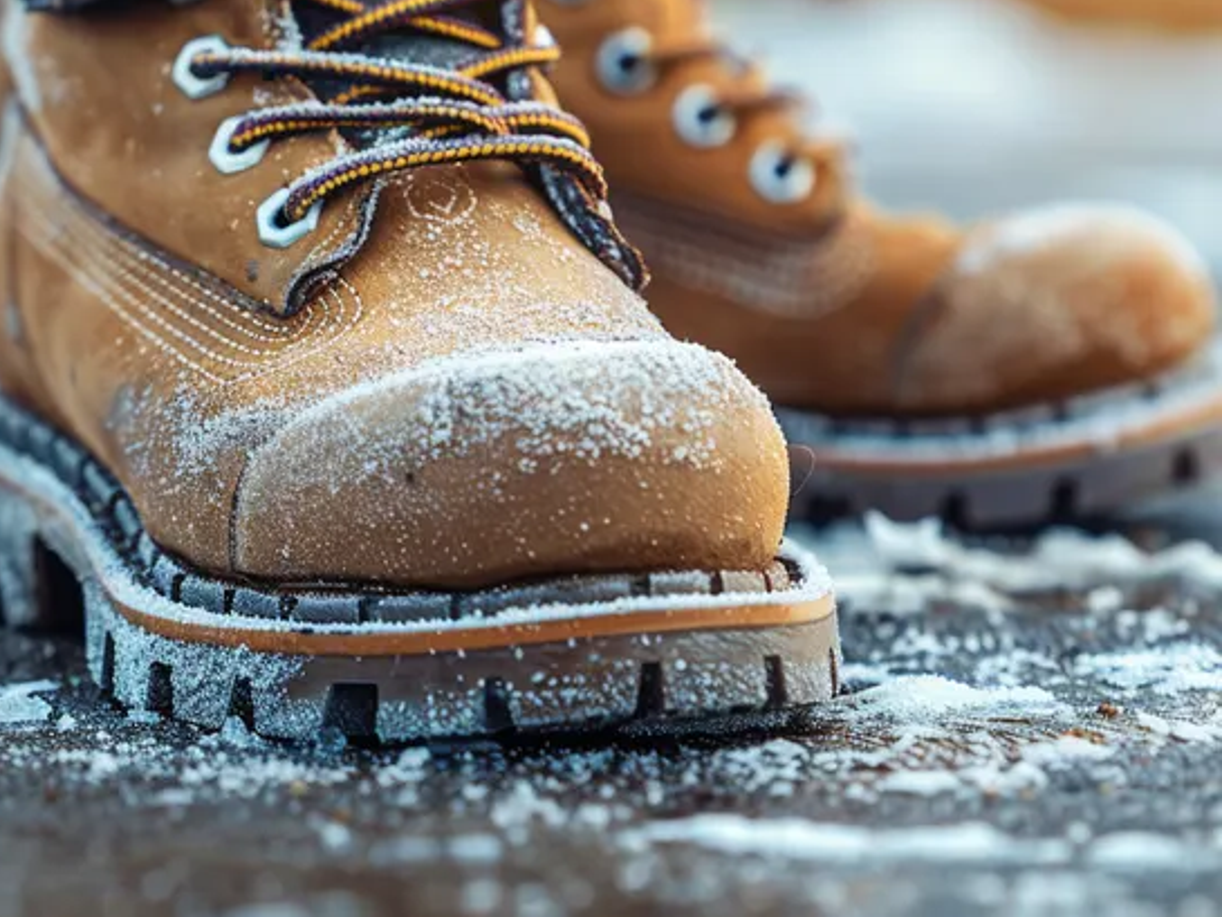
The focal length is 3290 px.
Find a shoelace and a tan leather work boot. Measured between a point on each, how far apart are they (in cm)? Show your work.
Shoelace: at (400, 84), depth ≈ 69.7 cm
Tan leather work boot: at (350, 375), depth ≈ 65.5 cm
Gap across the image ≈ 6.2 cm
Depth gap = 69.7 - 65.5 = 4.2 cm
Distance = √(gap across the image² + depth gap²) = √(6.2² + 4.2²) = 7.5 cm
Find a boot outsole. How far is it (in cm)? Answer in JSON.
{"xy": [355, 640], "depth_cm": 62.8}
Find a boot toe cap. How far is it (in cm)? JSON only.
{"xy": [521, 474], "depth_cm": 62.5}
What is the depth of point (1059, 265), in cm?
92.5
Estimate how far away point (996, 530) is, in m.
0.90
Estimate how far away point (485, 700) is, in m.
0.62
